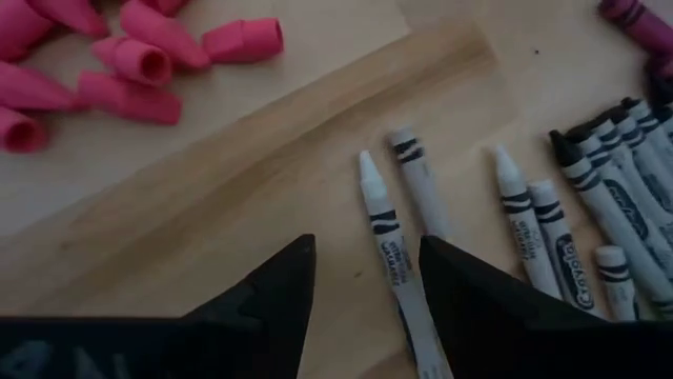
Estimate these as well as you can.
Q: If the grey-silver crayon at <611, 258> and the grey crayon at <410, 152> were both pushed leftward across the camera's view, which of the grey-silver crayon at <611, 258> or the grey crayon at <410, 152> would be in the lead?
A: the grey crayon
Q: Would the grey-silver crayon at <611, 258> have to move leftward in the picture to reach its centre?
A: yes
